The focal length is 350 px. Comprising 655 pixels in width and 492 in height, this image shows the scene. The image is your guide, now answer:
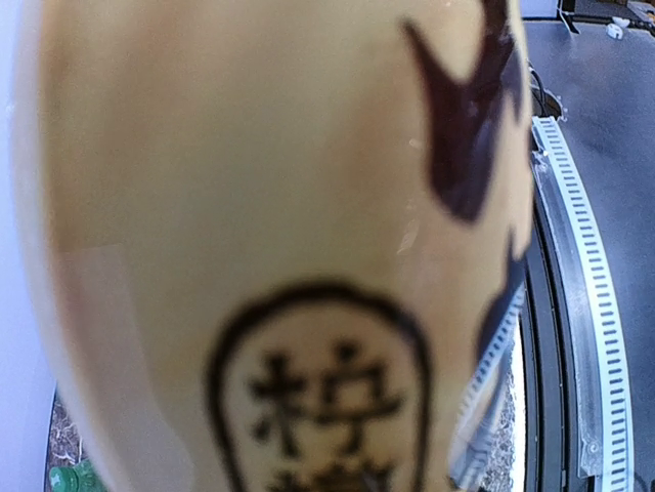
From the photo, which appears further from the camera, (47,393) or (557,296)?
(47,393)

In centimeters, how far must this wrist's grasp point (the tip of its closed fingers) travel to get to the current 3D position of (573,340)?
34.0

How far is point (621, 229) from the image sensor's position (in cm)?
32.6

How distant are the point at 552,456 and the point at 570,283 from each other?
0.189 metres

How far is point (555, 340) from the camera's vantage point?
0.304 meters

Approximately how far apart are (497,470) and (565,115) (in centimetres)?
49.5

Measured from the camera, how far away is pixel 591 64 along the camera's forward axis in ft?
1.493

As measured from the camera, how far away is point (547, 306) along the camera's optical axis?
0.323 m

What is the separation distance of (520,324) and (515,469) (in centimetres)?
15.4

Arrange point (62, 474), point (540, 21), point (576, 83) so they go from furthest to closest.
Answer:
point (540, 21)
point (576, 83)
point (62, 474)

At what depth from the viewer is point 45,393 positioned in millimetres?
465

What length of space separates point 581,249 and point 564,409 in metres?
0.185

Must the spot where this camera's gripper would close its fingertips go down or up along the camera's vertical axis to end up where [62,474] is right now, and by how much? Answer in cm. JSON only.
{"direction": "down", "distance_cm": 16.8}

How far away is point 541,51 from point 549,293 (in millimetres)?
483

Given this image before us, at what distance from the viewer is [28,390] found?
1.417 feet

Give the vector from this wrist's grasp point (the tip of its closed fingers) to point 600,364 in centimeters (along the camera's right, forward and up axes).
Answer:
(29.5, 18.1, -6.9)

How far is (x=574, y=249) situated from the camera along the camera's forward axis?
33.8 cm

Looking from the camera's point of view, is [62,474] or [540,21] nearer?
[62,474]

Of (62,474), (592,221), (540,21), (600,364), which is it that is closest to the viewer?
(62,474)

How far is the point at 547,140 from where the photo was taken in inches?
16.31

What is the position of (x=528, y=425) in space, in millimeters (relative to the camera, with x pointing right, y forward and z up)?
(209, 276, -178)

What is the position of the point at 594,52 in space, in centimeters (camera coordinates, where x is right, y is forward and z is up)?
(53.8, 46.5, 38.0)

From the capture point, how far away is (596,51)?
1.527ft

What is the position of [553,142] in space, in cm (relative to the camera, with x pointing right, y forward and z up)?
(33.4, 41.0, 14.9)

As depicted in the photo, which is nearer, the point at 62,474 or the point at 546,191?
the point at 62,474

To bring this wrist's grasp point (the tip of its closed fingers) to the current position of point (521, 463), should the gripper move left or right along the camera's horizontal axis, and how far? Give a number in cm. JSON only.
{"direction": "right", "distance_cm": 19.7}

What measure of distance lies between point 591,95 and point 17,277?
1021 millimetres
